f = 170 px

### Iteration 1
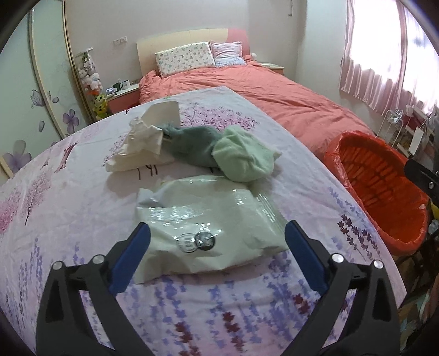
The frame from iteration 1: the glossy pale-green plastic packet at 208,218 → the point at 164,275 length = 6.3cm
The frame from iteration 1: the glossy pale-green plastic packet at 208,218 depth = 13.9cm

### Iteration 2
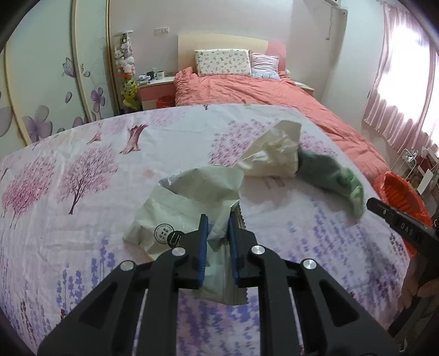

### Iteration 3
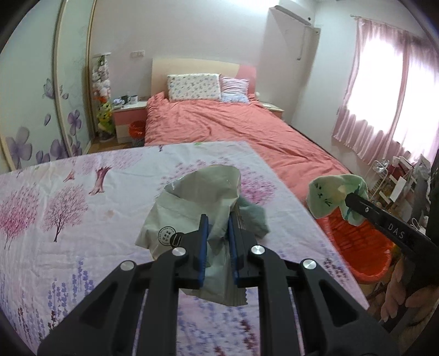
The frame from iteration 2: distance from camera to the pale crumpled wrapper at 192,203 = 13.8cm

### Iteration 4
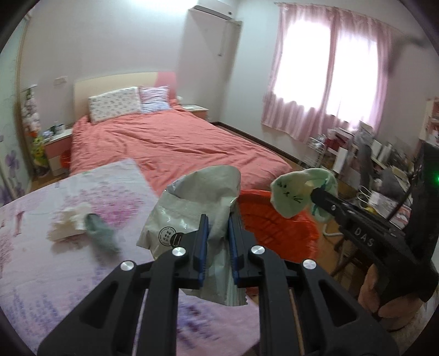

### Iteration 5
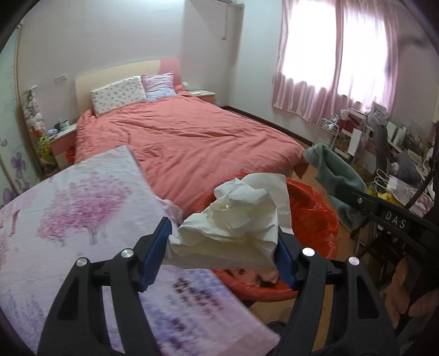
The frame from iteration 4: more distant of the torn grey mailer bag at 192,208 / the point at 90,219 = the point at 90,219
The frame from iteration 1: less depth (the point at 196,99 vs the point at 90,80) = the point at 196,99
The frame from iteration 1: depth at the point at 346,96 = 173.8cm
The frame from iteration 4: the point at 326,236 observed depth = 123.1cm
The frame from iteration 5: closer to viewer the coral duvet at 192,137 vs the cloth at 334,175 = the cloth
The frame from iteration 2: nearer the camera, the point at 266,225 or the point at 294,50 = the point at 266,225
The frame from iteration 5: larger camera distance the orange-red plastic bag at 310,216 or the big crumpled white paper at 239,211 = the orange-red plastic bag
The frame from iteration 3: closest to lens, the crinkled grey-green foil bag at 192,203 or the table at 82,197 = the crinkled grey-green foil bag
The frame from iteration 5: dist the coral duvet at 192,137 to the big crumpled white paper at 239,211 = 104.4cm
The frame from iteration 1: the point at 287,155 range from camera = 20.8cm
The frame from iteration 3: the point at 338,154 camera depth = 218.2cm
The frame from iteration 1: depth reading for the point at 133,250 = 8.0cm
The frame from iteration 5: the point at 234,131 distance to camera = 116.5cm
